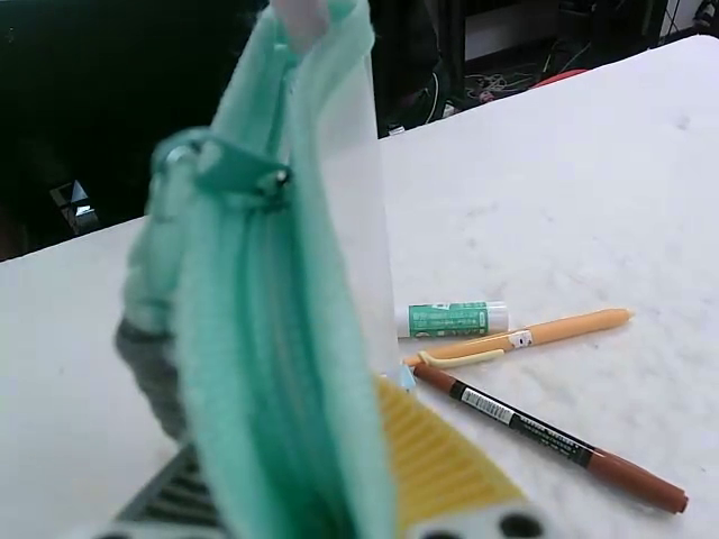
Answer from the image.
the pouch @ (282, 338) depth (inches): 5
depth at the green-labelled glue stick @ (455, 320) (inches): 12
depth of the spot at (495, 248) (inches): 15
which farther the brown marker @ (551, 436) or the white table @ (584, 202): white table
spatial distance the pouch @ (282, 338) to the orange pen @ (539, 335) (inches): 9
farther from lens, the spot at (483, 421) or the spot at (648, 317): spot at (648, 317)
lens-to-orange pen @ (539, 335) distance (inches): 12
